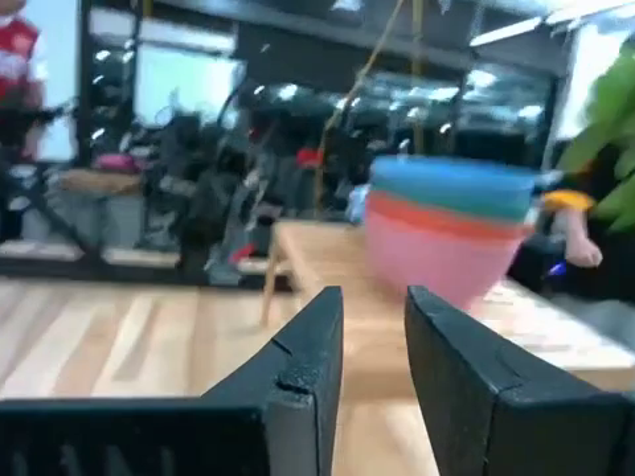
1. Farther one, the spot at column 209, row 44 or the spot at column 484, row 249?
Farther: the spot at column 209, row 44
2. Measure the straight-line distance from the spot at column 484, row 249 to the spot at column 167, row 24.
Roughly 3.87 m.
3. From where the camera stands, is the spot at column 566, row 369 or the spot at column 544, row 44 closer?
It looks like the spot at column 566, row 369 is nearer.
